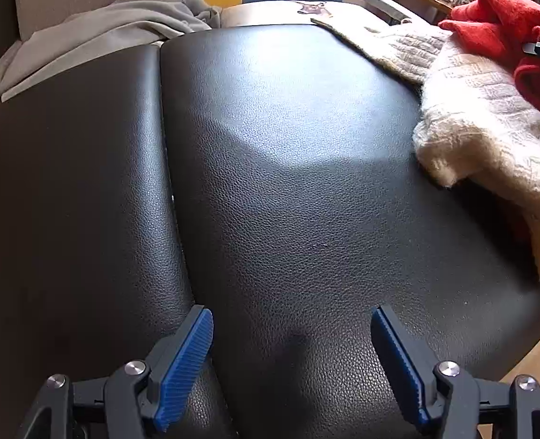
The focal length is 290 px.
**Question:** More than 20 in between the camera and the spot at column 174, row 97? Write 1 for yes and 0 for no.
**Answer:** 0

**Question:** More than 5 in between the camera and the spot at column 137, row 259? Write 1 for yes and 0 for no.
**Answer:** 1

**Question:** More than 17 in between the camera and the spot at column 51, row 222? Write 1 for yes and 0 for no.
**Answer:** 0

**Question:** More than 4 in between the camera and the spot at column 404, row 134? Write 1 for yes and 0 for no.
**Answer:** 1

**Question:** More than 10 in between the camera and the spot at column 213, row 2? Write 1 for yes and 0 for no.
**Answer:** 1

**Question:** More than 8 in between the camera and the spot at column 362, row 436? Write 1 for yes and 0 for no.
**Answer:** 0

